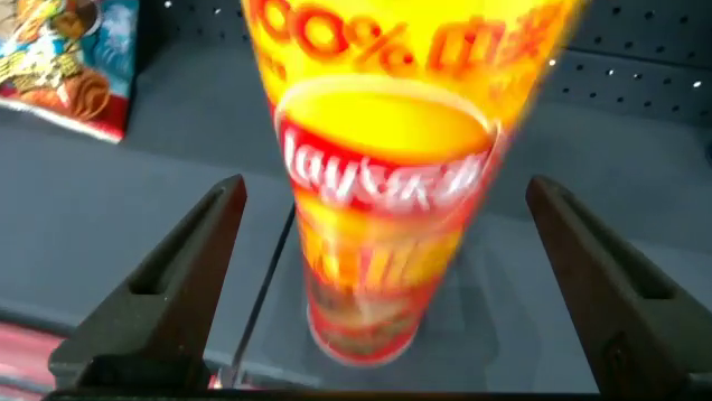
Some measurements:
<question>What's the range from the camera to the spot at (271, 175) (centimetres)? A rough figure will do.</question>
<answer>Around 29 centimetres.</answer>
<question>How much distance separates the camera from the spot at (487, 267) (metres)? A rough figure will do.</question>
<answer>The depth is 0.24 metres.</answer>
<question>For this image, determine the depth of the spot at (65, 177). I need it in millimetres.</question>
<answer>I'd estimate 275 millimetres.</answer>
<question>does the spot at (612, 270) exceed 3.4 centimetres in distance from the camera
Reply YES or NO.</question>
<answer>YES</answer>
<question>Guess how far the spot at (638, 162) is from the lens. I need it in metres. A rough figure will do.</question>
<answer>Roughly 0.31 metres from the viewpoint.</answer>
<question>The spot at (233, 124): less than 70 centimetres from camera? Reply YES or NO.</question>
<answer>YES</answer>
